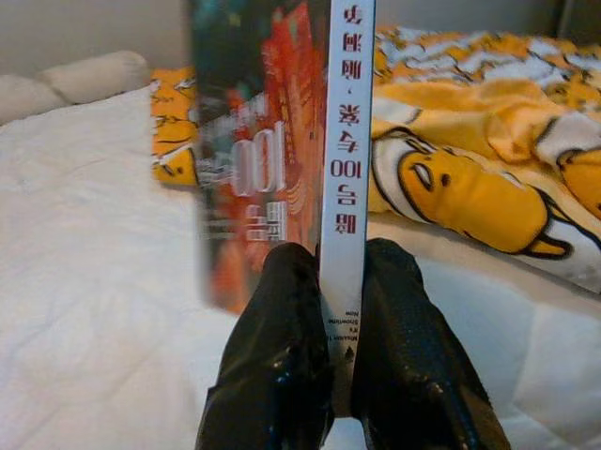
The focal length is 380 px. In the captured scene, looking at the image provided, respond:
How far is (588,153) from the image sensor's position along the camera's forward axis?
34.0 centimetres

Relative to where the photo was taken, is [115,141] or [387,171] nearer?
[387,171]

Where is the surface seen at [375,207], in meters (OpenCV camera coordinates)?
(0.075, -0.015, 0.376)

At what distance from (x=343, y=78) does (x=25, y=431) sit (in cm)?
33.3

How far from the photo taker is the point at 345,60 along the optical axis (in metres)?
0.074

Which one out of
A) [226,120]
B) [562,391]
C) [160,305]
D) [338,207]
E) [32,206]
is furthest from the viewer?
[32,206]

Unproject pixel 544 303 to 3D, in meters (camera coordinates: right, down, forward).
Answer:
(0.192, 0.063, 0.298)

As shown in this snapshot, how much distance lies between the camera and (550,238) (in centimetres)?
29.6

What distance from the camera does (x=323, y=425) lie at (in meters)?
0.064

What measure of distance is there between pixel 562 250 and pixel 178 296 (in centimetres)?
32.5

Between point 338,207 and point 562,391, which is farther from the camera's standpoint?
point 562,391

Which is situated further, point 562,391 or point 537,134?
point 537,134

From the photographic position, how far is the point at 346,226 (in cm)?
7.4

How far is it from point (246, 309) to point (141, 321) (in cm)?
30.8

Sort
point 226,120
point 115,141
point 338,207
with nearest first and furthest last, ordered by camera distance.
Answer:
point 338,207 → point 226,120 → point 115,141

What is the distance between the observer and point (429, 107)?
487mm

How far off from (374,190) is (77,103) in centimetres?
100.9

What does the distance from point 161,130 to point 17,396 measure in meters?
0.520

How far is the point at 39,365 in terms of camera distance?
1.036 feet

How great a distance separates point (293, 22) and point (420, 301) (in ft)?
0.338

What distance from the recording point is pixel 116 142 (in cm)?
73.6

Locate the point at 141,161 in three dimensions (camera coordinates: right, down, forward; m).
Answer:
(-0.264, -0.103, 0.637)

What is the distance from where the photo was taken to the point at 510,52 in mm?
788
